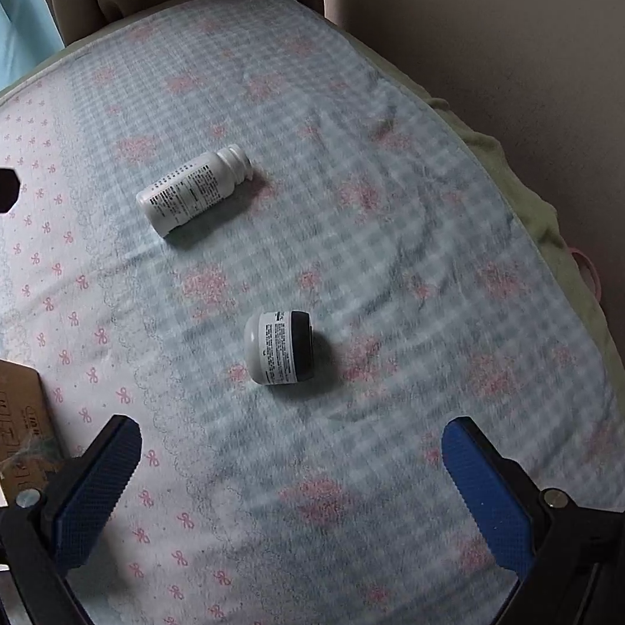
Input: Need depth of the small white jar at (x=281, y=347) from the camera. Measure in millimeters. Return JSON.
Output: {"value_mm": 252}
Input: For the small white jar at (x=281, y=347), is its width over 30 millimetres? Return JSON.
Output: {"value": true}
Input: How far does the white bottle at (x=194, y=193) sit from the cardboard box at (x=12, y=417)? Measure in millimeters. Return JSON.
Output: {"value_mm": 254}
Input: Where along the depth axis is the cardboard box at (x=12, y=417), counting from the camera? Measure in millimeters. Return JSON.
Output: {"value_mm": 229}
